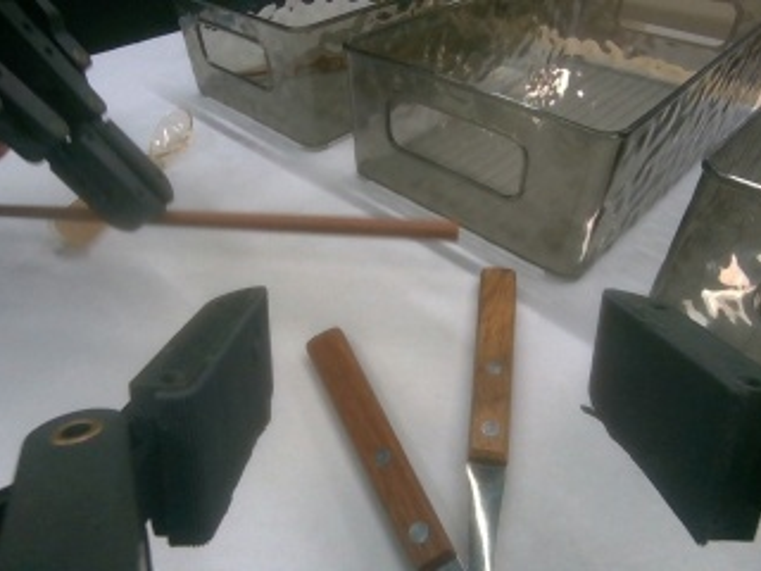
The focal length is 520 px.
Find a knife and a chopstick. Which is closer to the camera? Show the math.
Knife: at (414, 519), depth ≈ 15.5 cm
Chopstick: at (429, 229), depth ≈ 23.2 cm
Comparison: 15.5 < 23.2
Answer: knife
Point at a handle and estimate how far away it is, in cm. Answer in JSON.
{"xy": [495, 319], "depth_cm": 21.3}
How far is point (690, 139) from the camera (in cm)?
27.2
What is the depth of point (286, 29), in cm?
29.0
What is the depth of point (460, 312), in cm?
23.2
